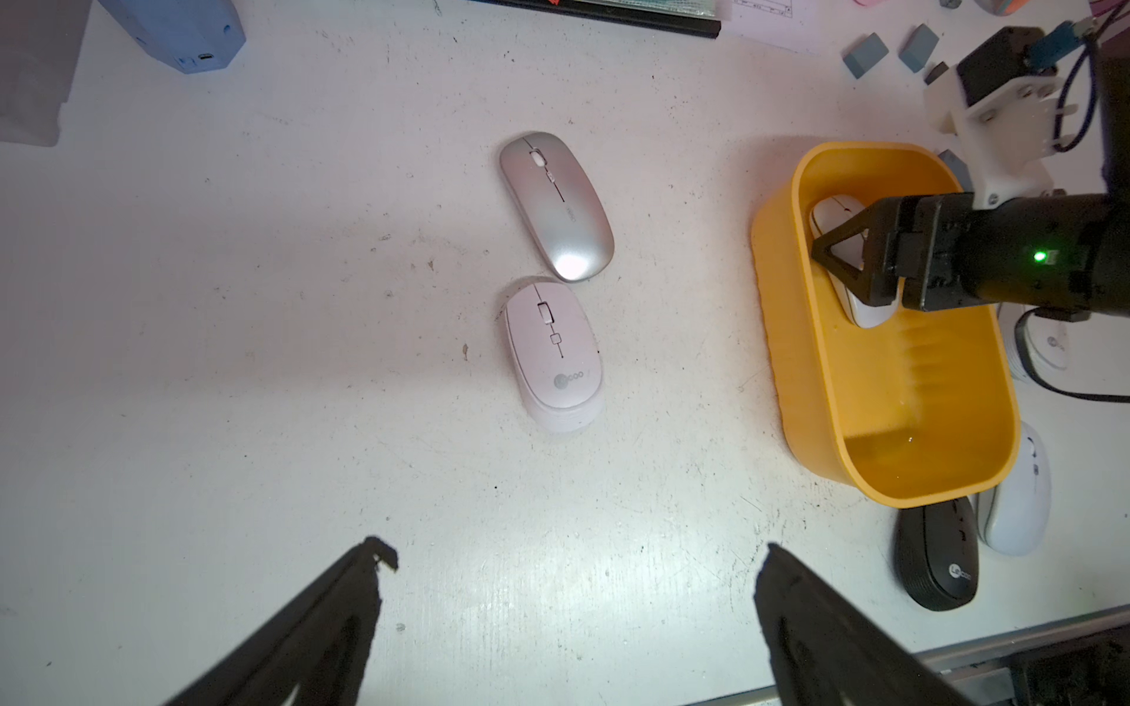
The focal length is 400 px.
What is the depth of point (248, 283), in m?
0.256
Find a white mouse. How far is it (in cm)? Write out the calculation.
Location: (555, 351)
Edges: (538, 282), (573, 430)
Size in pixels = sqrt((573 - 538)**2 + (430 - 282)**2) = 152 px
Real size ~ 9.9 cm
Depth = focal length * real size / size in pixels = 400 * 9.9 / 152 = 26.1 cm
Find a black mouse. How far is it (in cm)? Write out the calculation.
Location: (936, 535)
Edges: (895, 559), (978, 551)
Size in pixels = sqrt((978 - 895)**2 + (559 - 551)**2) = 83 px
Real size ~ 6.3 cm
Depth = focal length * real size / size in pixels = 400 * 6.3 / 83 = 30.4 cm
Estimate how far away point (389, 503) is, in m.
0.254
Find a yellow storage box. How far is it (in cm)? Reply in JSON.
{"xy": [900, 418], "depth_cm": 34.1}
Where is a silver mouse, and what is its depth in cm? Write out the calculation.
Location: (551, 187)
Edges: (525, 222), (593, 188)
Size in pixels = sqrt((593 - 525)**2 + (222 - 188)**2) = 76 px
Real size ~ 5.8 cm
Depth = focal length * real size / size in pixels = 400 * 5.8 / 76 = 30.5 cm
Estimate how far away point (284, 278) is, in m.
0.260
